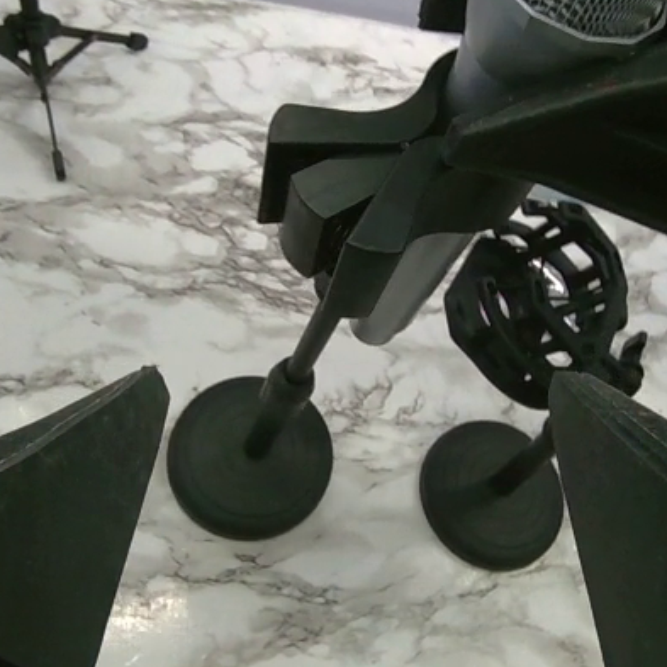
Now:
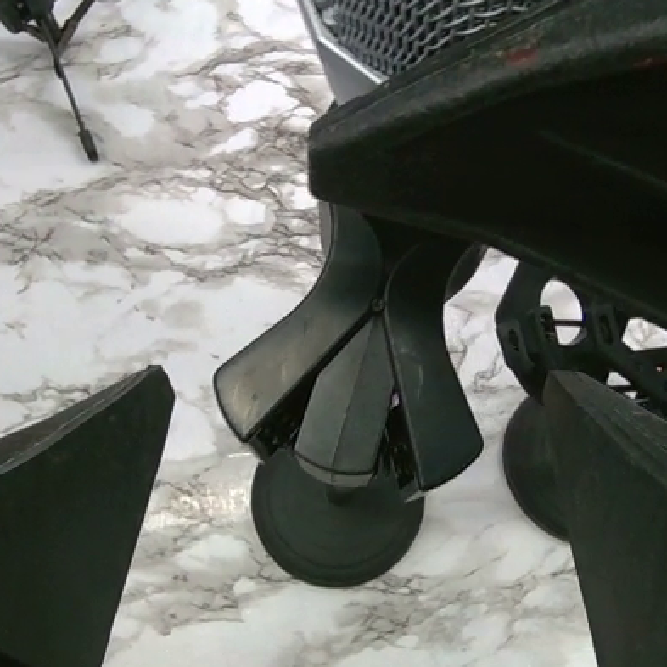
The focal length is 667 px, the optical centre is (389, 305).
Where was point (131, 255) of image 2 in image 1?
[85, 265]
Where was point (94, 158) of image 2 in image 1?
[61, 178]
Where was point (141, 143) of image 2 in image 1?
[108, 173]
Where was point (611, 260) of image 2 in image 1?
moved
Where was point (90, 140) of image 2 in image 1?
[61, 161]
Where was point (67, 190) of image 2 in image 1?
[29, 201]
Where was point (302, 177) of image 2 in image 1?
[255, 223]
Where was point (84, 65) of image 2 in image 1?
[62, 101]
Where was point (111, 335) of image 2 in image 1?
[54, 333]
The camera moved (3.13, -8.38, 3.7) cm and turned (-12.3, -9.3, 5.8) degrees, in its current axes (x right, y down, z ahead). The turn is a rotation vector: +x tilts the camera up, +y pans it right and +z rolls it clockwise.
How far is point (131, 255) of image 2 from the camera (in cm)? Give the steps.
In image 1: (85, 265)
Lens distortion: small
With the camera's turn undone = (85, 265) rotated by (12.3, 9.3, -5.8) degrees = (191, 149)
Disparity in y = 149 − 255 = -106 px
Pixels from centre = 149 − 305 = -156 px
Depth = (focal length × move down − pixels from centre × move ahead) ÷ disparity = (667 × (-8.38) − (-156) × 3.7) ÷ (-106) = (-5589.46 − (-577.2)) ÷ (-106) = -5012.26 ÷ (-106) = 47.3 cm
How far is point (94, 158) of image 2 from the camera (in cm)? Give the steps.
In image 1: (61, 178)
Lens distortion: small
With the camera's turn undone = (61, 178) rotated by (12.3, 9.3, -5.8) degrees = (154, 64)
Disparity in y = 64 − 158 = -94 px
Pixels from centre = 64 − 305 = -241 px
Depth = (focal length × move down − pixels from centre × move ahead) ÷ disparity = (667 × (-8.38) − (-241) × 3.7) ÷ (-94) = (-5589.46 − (-891.7)) ÷ (-94) = -4697.76 ÷ (-94) = 50.0 cm
